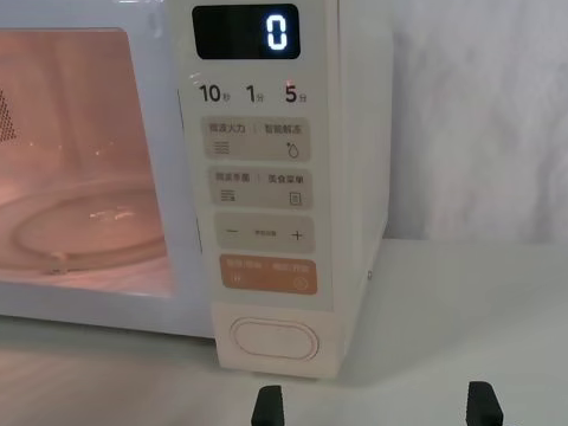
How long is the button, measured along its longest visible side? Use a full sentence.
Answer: Measured along its longest side, the button is about 5.9 cm.
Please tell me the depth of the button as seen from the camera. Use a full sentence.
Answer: The distance from the camera to the button is 29.5 cm.
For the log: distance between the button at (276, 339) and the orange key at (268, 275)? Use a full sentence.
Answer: In the real scene, the button and the orange key are separated by 4.6 cm, point to point.
